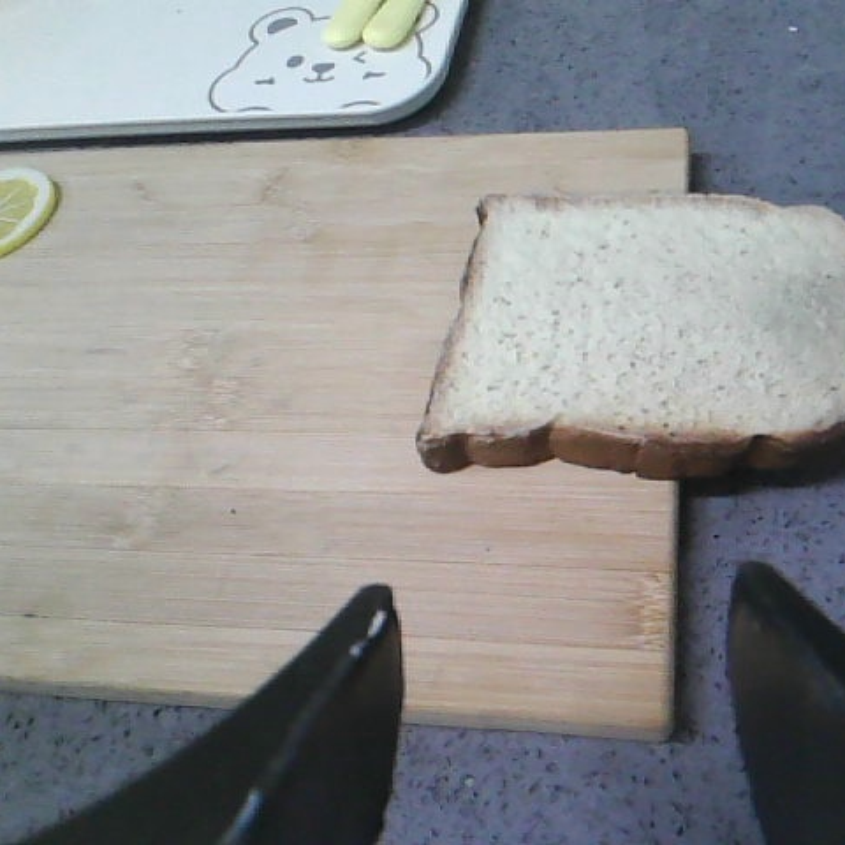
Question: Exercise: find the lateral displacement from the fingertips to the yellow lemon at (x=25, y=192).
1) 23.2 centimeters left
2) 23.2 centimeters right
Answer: 1

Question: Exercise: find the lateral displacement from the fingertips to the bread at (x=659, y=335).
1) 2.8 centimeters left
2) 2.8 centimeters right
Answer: 2

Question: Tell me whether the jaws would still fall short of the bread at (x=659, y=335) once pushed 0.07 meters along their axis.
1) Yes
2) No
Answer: 1

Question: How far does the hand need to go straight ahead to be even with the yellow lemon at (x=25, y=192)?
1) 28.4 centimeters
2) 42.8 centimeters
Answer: 1

